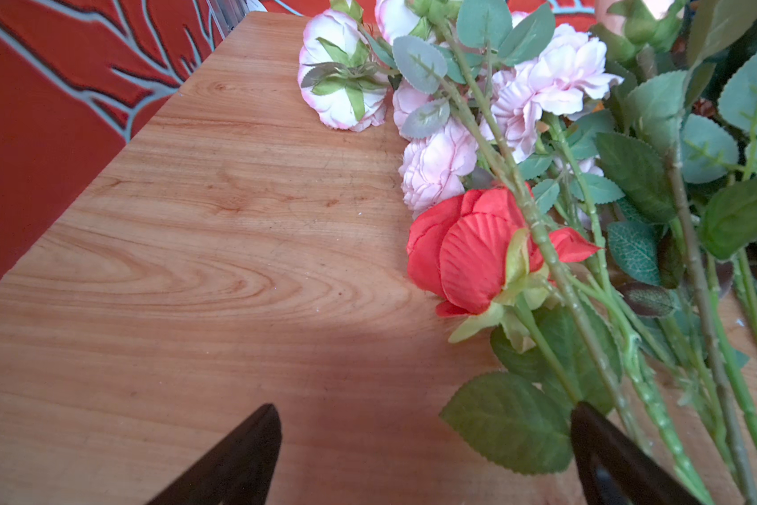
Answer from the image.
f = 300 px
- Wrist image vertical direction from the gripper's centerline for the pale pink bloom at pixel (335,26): up
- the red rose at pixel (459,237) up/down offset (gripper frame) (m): up 0.031
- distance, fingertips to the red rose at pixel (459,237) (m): 0.071
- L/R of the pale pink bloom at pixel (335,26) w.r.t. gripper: left
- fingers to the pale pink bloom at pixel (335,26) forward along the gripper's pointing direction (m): 0.208
